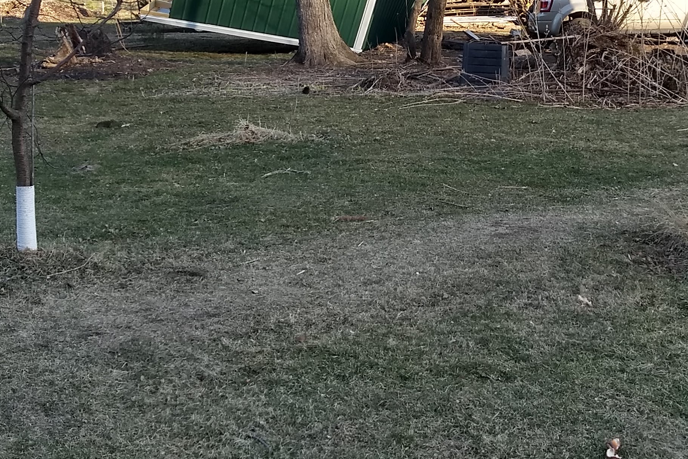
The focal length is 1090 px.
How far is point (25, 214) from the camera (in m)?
6.19
